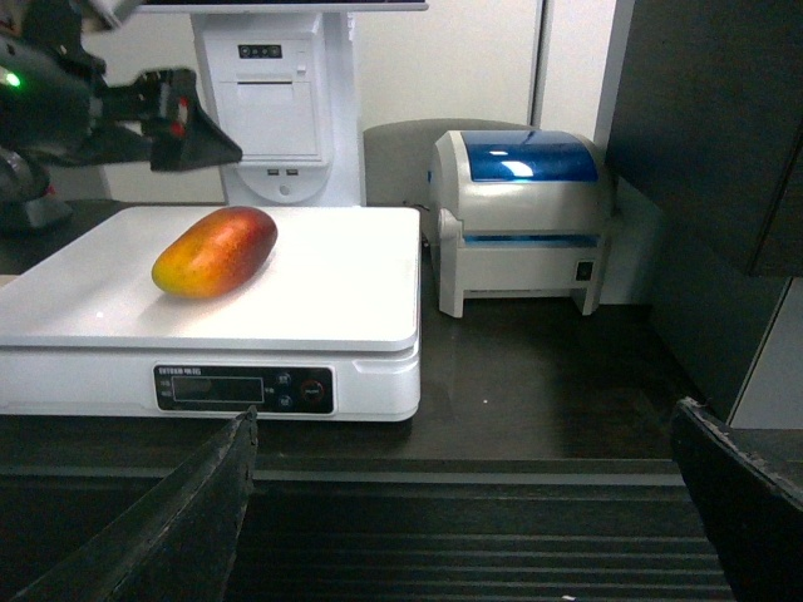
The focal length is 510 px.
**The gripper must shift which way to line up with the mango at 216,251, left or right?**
left

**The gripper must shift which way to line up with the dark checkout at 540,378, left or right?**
right

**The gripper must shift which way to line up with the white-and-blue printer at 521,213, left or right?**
right

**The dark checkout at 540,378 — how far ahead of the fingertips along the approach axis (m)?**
~0.298 meters

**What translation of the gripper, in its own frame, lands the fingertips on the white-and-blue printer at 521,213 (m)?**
right: 0.092 meters, then down: 0.093 meters, then forward: 0.395 meters

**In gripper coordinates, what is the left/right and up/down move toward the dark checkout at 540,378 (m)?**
right: 0.106 meters, then down: 0.216 meters

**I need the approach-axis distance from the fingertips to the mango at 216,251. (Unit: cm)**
~27.7 centimeters

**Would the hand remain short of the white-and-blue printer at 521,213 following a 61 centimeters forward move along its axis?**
no

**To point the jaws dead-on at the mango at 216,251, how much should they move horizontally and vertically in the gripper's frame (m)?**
left: 0.160 meters, then down: 0.083 meters

